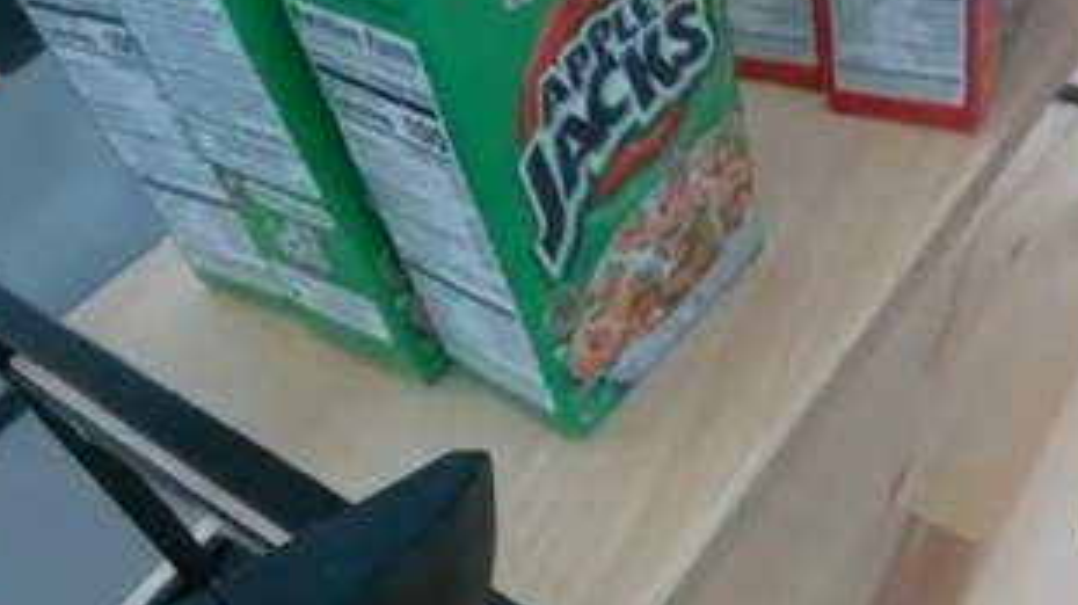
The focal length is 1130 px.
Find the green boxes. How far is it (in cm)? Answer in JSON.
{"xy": [519, 106], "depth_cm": 20.3}
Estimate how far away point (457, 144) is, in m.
0.197
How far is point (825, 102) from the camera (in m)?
0.328
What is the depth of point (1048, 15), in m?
0.342
